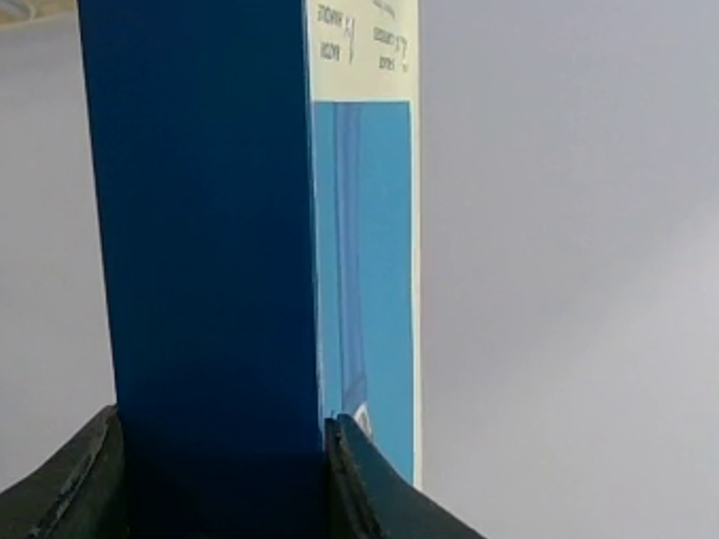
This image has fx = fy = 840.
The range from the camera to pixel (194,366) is 12.2 centimeters.
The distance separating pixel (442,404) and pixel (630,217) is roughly 19.3 centimeters.
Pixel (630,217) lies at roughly 63.1 centimeters from the camera.
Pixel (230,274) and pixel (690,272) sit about 58.0 centimeters from each other.
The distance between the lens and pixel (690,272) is 63.8 centimeters.
